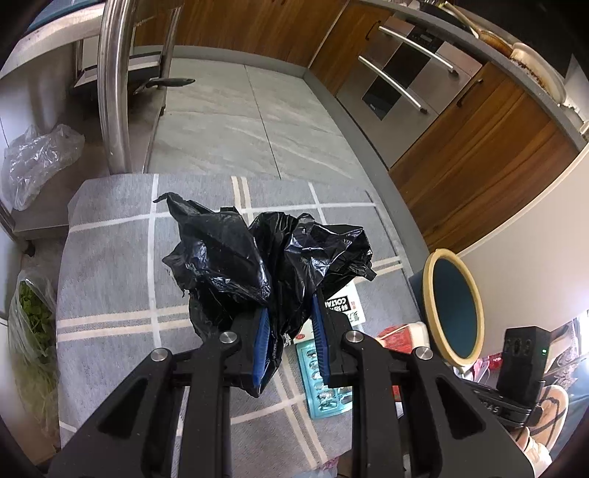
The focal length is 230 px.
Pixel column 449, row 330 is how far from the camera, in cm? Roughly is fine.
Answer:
44 centimetres
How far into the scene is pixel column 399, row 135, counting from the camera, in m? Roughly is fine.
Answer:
0.74 metres
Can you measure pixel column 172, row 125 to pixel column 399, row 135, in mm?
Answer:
842 millimetres
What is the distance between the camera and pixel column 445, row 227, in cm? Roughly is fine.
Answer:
61 centimetres
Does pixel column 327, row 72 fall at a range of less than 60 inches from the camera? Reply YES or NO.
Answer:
YES
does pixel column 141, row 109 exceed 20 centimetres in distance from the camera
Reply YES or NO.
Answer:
YES
